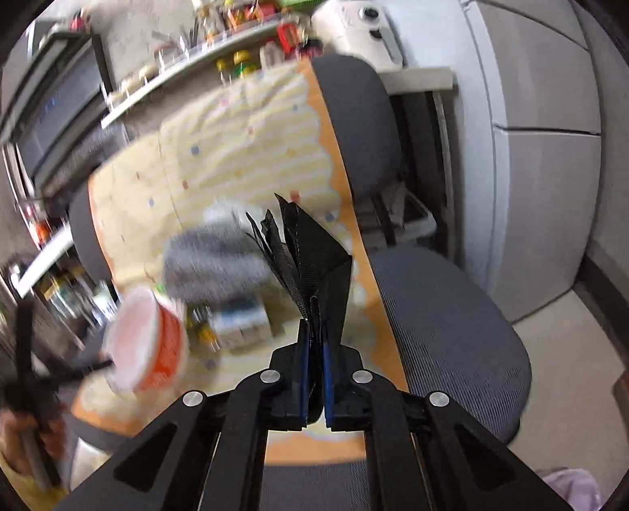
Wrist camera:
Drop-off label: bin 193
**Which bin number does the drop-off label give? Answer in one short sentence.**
The label gives bin 193.

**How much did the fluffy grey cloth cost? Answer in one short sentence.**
The photo can't tell us what the cloth cost.

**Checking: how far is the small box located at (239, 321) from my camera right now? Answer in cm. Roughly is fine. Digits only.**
28

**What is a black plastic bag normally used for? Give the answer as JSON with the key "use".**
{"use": "holding rubbish or carrying items"}

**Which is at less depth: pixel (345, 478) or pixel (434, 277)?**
pixel (345, 478)

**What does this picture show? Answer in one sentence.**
A black gripper holds a crumpled black sheet of material over a patterned cloth with an orange border, where a grey fluffy cloth, a small box and a red and white tub are lying.

